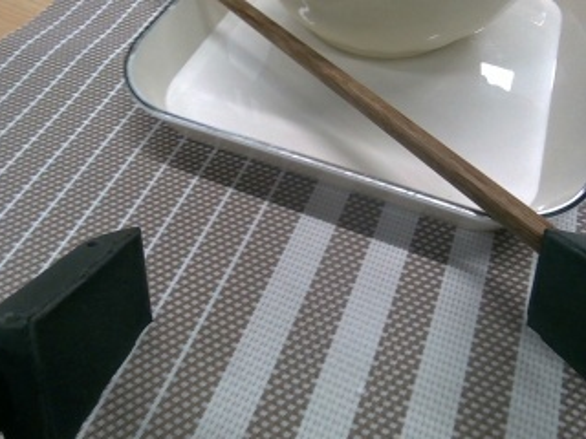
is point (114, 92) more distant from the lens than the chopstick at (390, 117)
yes
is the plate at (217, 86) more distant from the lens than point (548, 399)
yes
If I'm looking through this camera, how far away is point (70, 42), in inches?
Roughly 6.7 inches.
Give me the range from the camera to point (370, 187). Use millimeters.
Around 108 millimeters.
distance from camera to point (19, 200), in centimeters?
I'd estimate 13.1 centimeters.
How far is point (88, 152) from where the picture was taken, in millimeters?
I'd estimate 140 millimeters.
